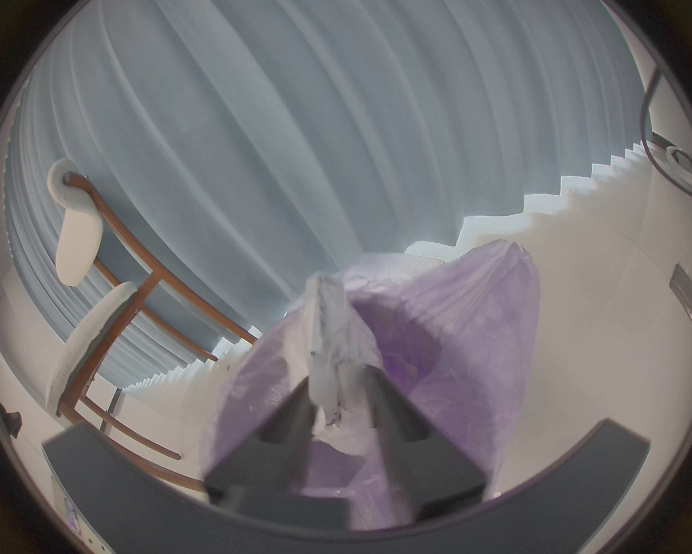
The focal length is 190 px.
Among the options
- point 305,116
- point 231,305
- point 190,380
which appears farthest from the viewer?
point 190,380

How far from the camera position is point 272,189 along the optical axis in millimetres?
391

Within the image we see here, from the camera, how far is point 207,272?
17.43 inches

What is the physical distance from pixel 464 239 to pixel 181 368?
1324 mm

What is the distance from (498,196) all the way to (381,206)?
1.074ft

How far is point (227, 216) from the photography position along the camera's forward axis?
0.350 m

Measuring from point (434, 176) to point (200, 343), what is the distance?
3.177 feet

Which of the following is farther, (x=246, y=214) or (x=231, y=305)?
(x=231, y=305)

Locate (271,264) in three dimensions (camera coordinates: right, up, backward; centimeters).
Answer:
(-18.0, 3.2, -43.9)

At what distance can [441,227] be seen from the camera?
0.437m

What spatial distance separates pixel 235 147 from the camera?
1.039ft

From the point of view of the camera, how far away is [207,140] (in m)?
0.279

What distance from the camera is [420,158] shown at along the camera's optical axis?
1.119 ft

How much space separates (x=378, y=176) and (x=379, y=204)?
6.5 centimetres

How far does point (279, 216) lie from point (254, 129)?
19.9 centimetres

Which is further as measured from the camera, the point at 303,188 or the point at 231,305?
the point at 231,305

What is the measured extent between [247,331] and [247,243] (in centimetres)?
32.2

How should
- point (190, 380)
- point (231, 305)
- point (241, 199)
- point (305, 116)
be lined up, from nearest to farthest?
point (305, 116), point (241, 199), point (231, 305), point (190, 380)

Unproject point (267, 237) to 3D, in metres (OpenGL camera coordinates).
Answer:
(-0.182, 0.093, -0.414)

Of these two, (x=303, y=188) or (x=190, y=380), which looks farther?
(x=190, y=380)

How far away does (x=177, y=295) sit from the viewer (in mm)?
500

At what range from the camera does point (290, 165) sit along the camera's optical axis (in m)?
0.336

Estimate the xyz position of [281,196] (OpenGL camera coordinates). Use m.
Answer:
(-0.150, 0.188, -0.407)
